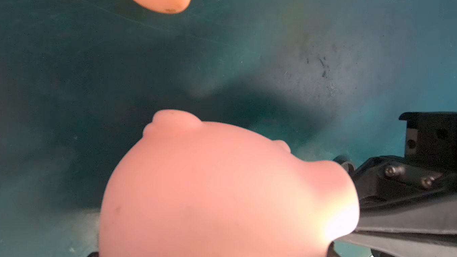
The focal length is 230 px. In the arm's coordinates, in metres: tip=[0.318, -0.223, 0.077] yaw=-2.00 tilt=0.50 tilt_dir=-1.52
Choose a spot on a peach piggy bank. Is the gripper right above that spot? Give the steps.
Peach piggy bank: pixel (224, 217)
Going straight down, the gripper lands at: (208, 244)
Offset right in the picture: about -0.002 m
Offset up in the picture: about 0.024 m
Picture right, in the arm's axes = (cos(yaw), sin(yaw)) = (cos(-2.00), sin(-2.00)) = (-0.416, -0.909)
Picture up, in the arm's axes = (-sin(yaw), cos(yaw)) = (0.909, -0.416)
Move = offset right * picture right + offset up * picture up = -0.002 * (-0.416, -0.909) + 0.024 * (0.909, -0.416) = (0.023, -0.008) m
Goal = tip + move = (0.318, -0.223) + (0.023, -0.008) = (0.341, -0.231) m
Length of the move = sqrt(0.023^2 + (-0.008)^2) = 0.024 m
Lined up (within 0.02 m)? 0.024 >= 0.02, so no
